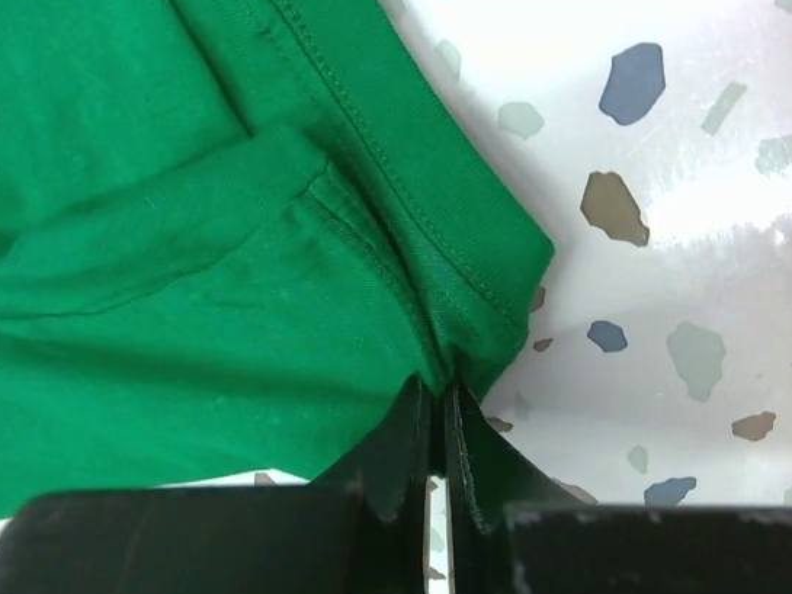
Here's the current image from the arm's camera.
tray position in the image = not found
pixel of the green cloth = (186, 256)
